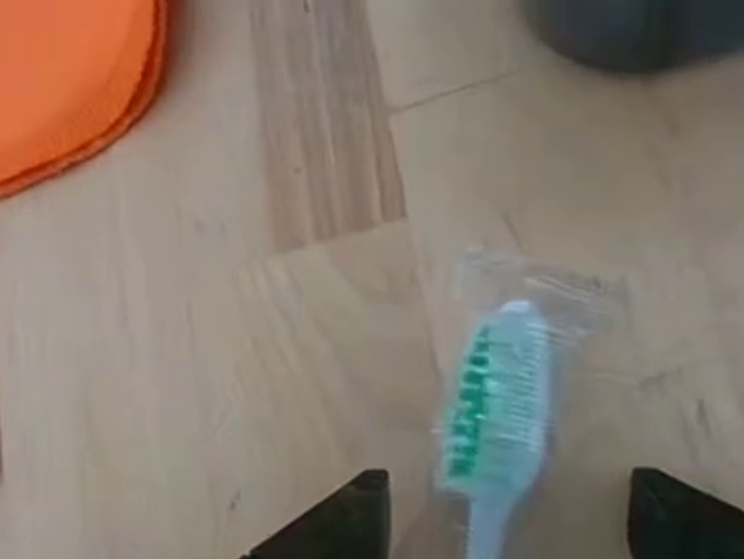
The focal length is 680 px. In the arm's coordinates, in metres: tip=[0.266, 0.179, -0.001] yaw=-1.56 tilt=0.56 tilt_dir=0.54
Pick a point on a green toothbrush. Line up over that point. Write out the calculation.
Green toothbrush: at (481, 452)
Spot straight below the gripper: (508, 493)
Offset right in the picture ≈ -0.004 m
Offset up in the picture ≈ 0.007 m
Picture right, in the arm's axes = (cos(yaw), sin(yaw)) = (cos(-1.56), sin(-1.56)) = (0.011, -1.000)
Picture up, in the arm's axes = (-sin(yaw), cos(yaw)) = (1.000, 0.011)
Move = offset right × picture right + offset up × picture up = -0.004 × (0.011, -1.000) + 0.007 × (1.000, 0.011) = (0.007, 0.004) m
New position = tip + move = (0.266, 0.179) + (0.007, 0.004) = (0.273, 0.183) m
Distance to move = √(0.007² + 0.004²) = 0.008 m
Lined up already (within 0.02 m)? 0.008 < 0.02, so yes
